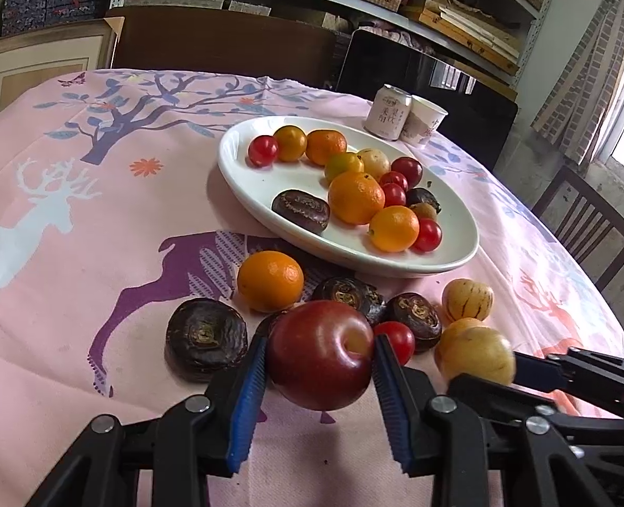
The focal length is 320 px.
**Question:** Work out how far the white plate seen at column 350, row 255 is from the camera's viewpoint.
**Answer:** 19.2 cm

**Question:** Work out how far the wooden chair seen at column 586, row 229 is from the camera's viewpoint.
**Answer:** 70.4 cm

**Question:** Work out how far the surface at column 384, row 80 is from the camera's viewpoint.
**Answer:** 112.9 cm

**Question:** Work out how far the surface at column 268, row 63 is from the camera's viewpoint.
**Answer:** 106.2 cm

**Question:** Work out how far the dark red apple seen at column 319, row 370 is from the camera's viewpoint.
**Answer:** 9.9 cm

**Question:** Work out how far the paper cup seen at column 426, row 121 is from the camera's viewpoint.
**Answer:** 50.9 cm

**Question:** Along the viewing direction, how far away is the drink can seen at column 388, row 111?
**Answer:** 49.6 cm

